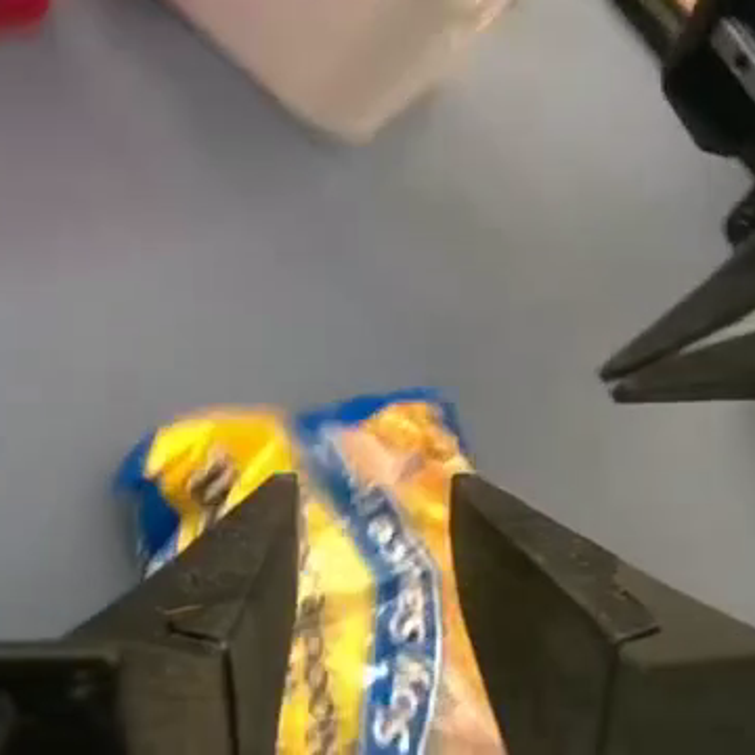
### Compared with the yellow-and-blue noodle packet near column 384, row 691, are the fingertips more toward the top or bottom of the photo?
top

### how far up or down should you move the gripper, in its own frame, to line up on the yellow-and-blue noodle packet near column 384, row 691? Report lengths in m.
0.064 down

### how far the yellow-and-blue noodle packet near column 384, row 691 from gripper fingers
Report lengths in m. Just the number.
0.070

